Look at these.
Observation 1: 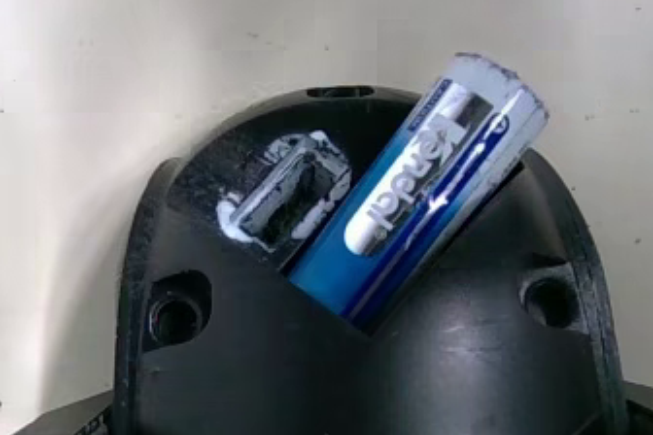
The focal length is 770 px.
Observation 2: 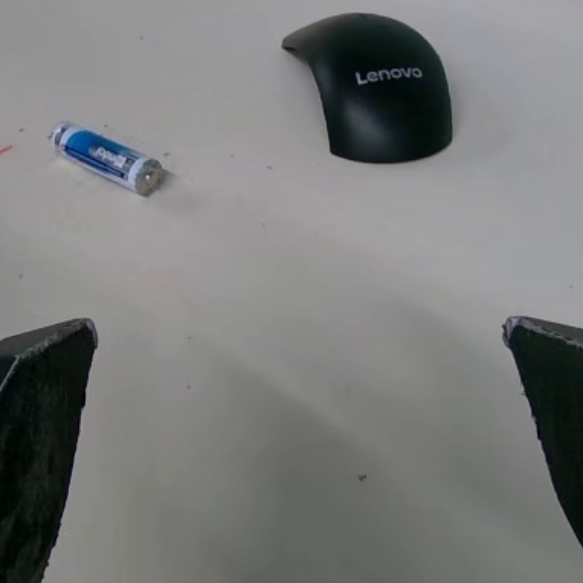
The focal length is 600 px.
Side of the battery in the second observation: left.
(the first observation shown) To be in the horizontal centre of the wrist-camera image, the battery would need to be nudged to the left.
